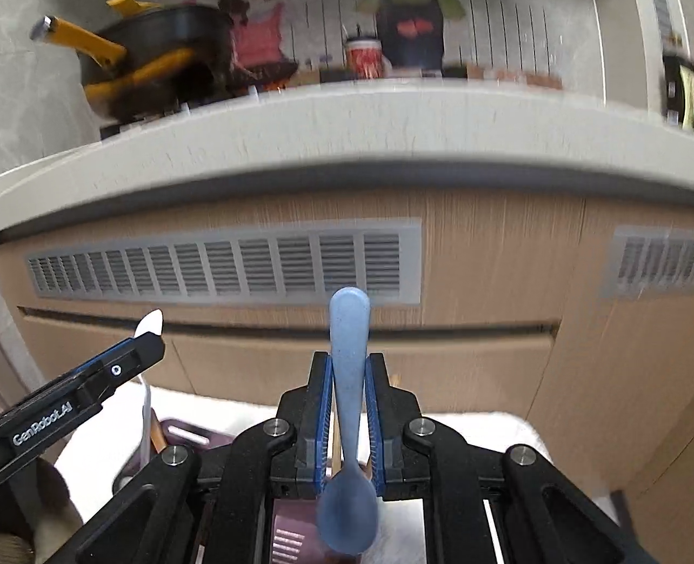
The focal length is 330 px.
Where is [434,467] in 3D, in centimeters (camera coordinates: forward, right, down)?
(6.7, 2.0, 4.3)

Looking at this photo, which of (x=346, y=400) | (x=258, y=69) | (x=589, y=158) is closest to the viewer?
(x=346, y=400)

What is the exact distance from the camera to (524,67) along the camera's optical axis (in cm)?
60.1

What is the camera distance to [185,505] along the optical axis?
5.5cm

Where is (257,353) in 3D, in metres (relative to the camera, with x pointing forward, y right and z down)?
(0.351, -0.098, 0.079)

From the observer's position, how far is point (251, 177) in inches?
10.24

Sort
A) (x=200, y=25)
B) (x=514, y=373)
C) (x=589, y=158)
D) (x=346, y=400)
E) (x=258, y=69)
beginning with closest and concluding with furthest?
1. (x=346, y=400)
2. (x=589, y=158)
3. (x=514, y=373)
4. (x=200, y=25)
5. (x=258, y=69)

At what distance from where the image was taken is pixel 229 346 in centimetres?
35.3

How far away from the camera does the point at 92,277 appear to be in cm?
33.5

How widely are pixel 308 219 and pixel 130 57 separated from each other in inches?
16.34

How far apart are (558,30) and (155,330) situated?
993 millimetres

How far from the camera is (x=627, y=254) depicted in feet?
0.798

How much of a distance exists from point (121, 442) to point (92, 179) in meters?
0.313

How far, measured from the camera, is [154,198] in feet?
0.909

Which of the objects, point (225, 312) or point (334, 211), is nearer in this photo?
point (334, 211)

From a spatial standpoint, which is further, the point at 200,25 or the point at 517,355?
the point at 200,25

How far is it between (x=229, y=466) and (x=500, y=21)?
91.6 cm

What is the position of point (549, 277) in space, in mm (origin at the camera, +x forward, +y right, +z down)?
(267, 188, -4)

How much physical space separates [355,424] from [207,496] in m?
0.067

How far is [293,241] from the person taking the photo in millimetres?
282

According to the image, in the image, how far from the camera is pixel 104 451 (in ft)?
0.969

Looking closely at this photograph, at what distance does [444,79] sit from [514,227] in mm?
596

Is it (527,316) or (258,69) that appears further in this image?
(258,69)
